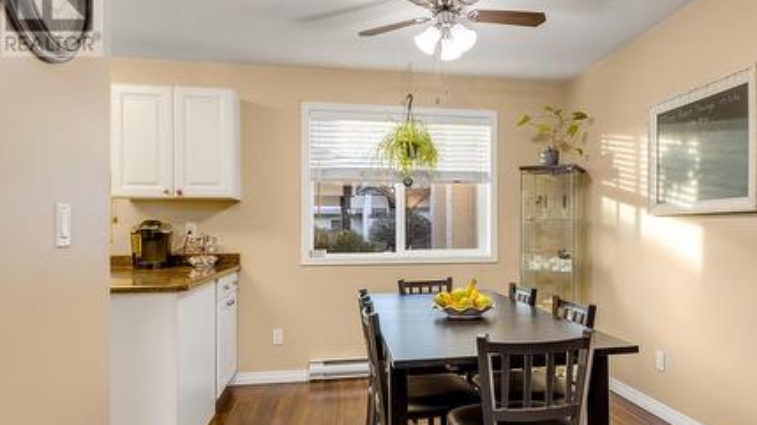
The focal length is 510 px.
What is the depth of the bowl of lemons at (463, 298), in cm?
244.1
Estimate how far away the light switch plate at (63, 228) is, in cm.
133.0
